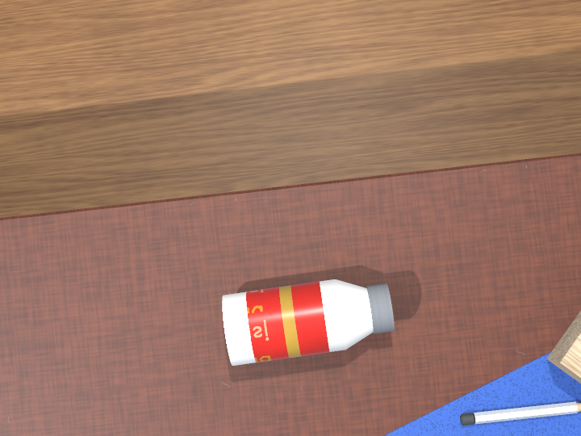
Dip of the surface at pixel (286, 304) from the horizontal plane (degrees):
29
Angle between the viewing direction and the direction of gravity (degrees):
5
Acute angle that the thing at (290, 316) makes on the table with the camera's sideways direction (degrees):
8
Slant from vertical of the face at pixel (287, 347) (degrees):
47
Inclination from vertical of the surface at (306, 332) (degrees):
71
